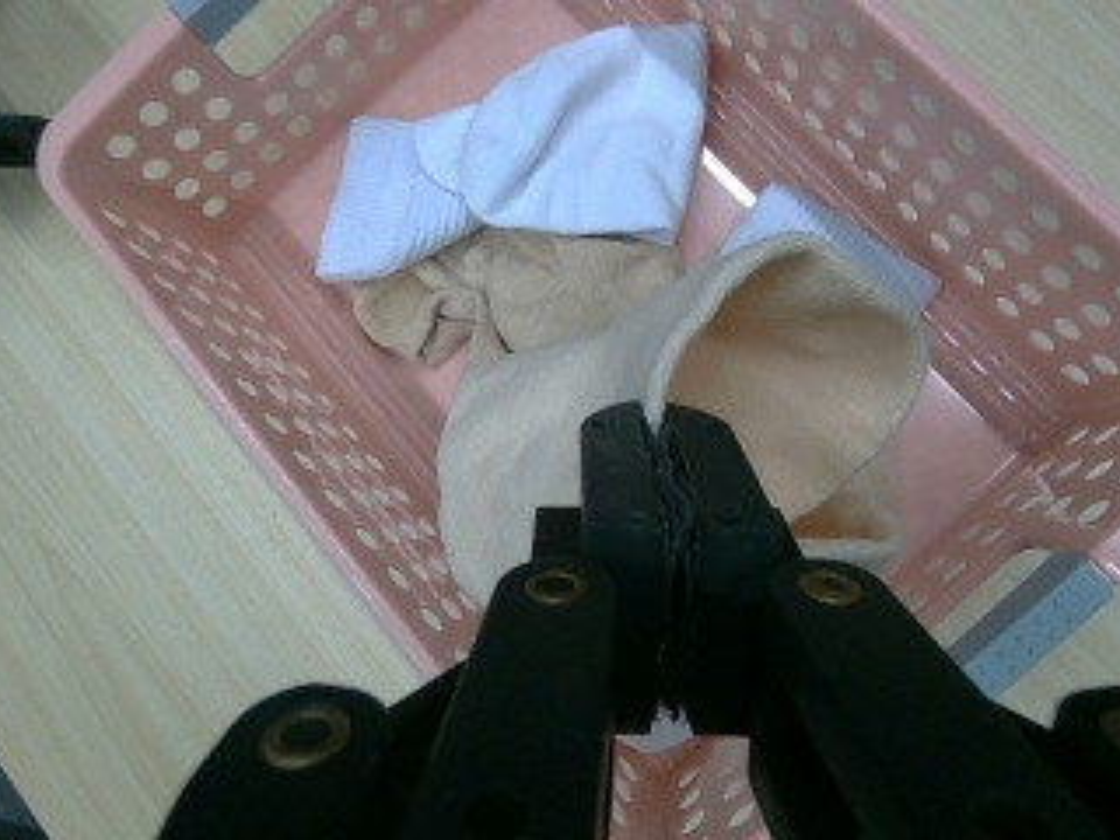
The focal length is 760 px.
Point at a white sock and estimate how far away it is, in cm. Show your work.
Position in the image: (579, 141)
Edge pixels: (340, 173), (701, 126)
Span in the image = √((701 - 340)² + (173 - 126)²) = 364 px
True span ≈ 13.7 cm
Depth = focal length · true span / span in the image = 760 · 13.7 / 364 = 28.6 cm
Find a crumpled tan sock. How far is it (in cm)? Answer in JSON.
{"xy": [519, 292], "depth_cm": 27.0}
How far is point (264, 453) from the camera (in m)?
0.21
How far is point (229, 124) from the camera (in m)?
0.27
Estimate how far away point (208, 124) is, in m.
0.26
